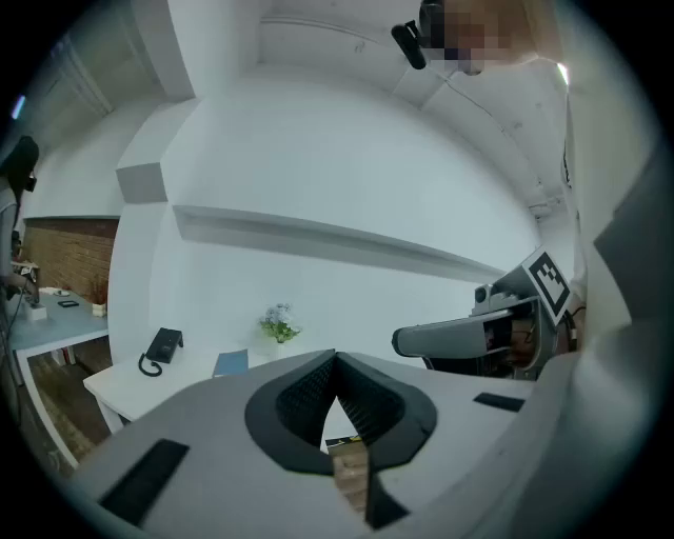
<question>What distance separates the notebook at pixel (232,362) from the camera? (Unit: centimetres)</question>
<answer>58.8 centimetres</answer>
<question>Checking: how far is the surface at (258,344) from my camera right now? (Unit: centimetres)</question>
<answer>74.9 centimetres</answer>
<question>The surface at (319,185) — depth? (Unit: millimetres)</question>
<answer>739 millimetres</answer>
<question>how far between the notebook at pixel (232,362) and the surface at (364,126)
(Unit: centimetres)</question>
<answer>157.5 centimetres</answer>
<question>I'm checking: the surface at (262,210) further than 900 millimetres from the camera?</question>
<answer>nope</answer>
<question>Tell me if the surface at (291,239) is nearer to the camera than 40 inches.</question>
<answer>yep</answer>
